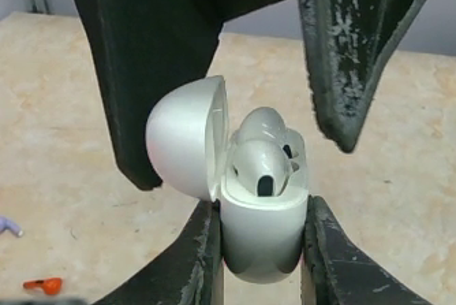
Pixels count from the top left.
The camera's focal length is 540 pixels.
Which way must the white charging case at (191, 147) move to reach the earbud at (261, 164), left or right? Right
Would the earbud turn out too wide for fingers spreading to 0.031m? No
